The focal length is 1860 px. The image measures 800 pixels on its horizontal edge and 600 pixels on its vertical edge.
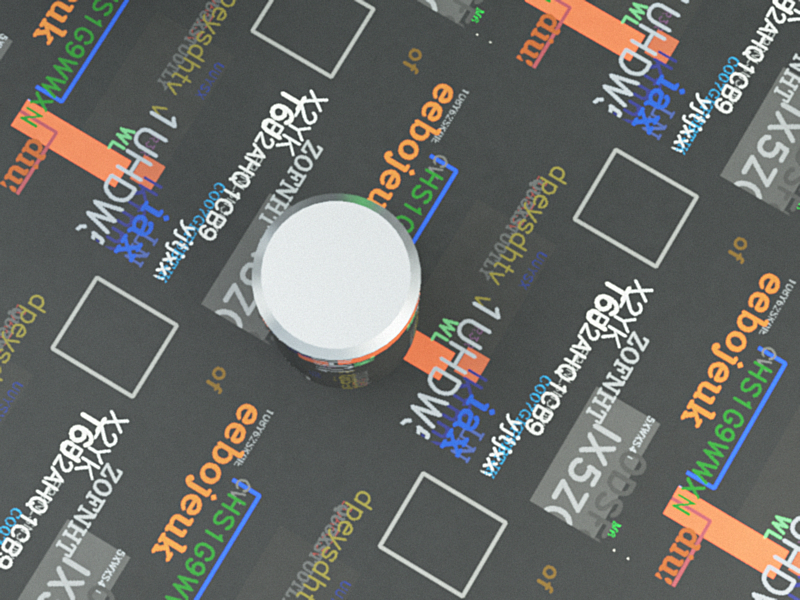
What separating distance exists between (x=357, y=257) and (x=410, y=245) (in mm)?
21

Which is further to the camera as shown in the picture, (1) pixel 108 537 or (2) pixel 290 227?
(1) pixel 108 537

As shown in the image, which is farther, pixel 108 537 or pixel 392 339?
pixel 108 537

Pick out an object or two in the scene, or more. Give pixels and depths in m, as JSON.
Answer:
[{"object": "can", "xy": [338, 289], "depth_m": 0.722}]

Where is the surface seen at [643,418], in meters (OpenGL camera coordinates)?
(0.109, -0.053, -0.837)

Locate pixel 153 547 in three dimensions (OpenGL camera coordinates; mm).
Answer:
(-110, -110, -829)

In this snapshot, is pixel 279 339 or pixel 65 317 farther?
pixel 65 317

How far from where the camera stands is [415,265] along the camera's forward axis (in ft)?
2.382

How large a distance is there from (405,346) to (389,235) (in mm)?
86

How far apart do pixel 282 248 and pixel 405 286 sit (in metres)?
0.050

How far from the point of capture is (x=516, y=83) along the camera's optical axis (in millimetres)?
860

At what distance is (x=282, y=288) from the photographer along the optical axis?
0.722 metres

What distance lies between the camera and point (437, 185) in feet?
2.798

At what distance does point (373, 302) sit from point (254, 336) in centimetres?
13.4

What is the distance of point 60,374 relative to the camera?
0.840 metres

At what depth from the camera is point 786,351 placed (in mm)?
842

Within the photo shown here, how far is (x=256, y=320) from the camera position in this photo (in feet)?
2.768

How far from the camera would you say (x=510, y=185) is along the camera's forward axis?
2.798 ft
